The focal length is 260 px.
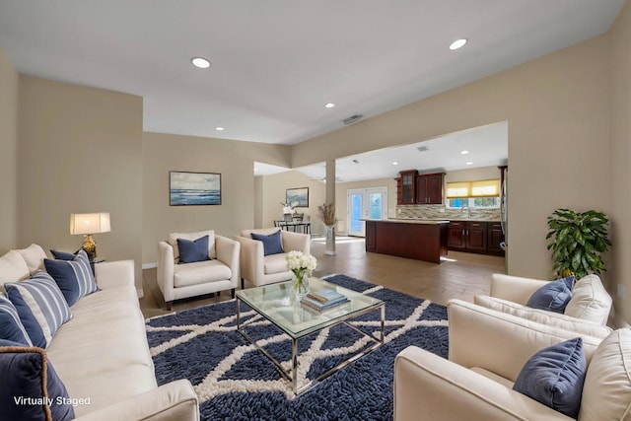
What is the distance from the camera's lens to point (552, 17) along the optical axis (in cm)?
228

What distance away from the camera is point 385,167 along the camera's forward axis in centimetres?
800

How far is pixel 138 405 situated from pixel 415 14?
2.93 metres

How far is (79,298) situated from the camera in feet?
6.67

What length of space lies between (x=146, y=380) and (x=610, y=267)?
12.9ft

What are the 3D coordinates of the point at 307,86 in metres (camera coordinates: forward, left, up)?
(3.41, 0.11, 1.63)

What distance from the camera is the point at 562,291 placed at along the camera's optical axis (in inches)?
58.6

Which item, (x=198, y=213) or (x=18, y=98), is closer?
(x=18, y=98)

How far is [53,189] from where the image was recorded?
10.3ft

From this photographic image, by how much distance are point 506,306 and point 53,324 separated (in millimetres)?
2556

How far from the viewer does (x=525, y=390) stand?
0.85 meters

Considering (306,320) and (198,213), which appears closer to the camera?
(306,320)

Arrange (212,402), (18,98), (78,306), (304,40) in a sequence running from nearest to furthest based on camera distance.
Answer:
(212,402), (78,306), (304,40), (18,98)

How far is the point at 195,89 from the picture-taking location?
11.2ft

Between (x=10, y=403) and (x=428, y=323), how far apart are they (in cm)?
274

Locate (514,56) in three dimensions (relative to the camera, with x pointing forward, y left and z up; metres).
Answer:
(2.90, -2.22, 1.72)

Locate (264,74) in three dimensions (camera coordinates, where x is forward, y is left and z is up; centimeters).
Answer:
(306, 60, 160)

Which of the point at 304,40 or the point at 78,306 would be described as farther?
the point at 304,40

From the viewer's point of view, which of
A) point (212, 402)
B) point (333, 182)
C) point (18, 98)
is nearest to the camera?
point (212, 402)

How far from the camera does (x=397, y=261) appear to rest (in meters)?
5.55

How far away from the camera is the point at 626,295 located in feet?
7.47

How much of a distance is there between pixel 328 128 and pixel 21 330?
5246 millimetres

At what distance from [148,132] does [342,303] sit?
5116mm
